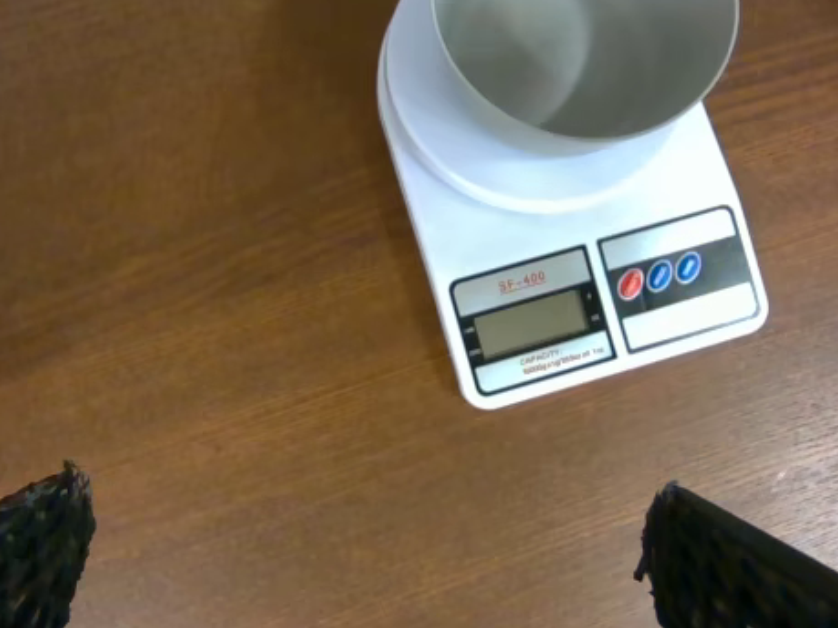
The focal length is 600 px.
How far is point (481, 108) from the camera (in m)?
0.234
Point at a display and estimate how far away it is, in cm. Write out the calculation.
Location: (546, 320)
Edges: (478, 339), (584, 308)
Apparent size = √((584 - 478)² + (339 - 308)²) = 110 px
Real size ≈ 5.2 cm
Depth = focal length × real size / apparent size = 600 × 5.2 / 110 = 28.4 cm
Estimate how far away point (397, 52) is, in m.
0.276
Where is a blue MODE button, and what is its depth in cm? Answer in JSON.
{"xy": [689, 269], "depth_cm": 28.1}
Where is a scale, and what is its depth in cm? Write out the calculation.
Location: (586, 249)
Edges: (408, 206), (708, 118)
Apparent size = √((708 - 408)² + (206 - 118)²) = 313 px
Real size ≈ 15.4 cm
Depth = focal length × real size / apparent size = 600 × 15.4 / 313 = 29.5 cm
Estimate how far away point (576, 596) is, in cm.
27.7
